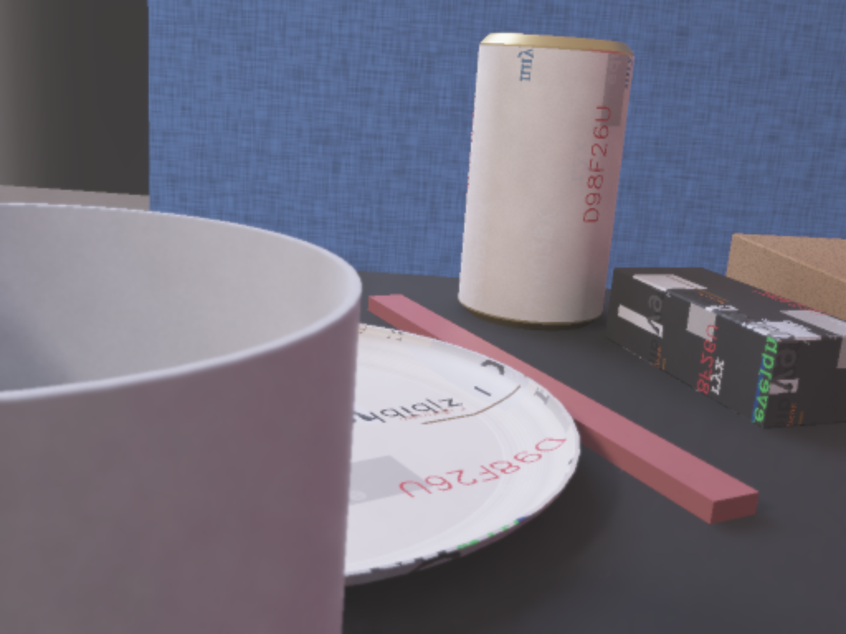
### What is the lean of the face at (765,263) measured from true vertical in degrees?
Approximately 0 deg.

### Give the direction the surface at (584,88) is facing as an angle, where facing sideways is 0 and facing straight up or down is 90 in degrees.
Approximately 0 deg.

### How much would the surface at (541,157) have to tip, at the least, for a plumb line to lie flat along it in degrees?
Approximately 0 deg.

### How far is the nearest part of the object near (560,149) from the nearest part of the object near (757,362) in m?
Approximately 0.012 m.

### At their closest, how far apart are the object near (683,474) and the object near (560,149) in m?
Approximately 0.023 m.

